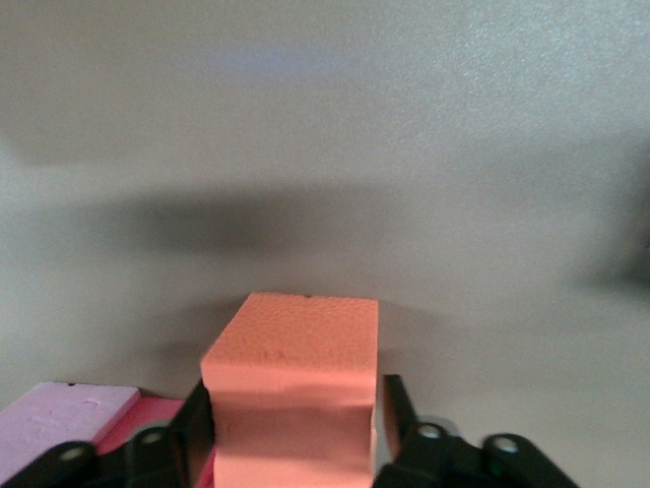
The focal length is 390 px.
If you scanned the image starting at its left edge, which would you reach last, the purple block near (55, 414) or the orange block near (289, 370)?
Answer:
the orange block
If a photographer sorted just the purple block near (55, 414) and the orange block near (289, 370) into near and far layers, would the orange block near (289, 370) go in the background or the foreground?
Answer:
the foreground
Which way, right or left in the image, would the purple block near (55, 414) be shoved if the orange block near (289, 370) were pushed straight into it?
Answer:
left
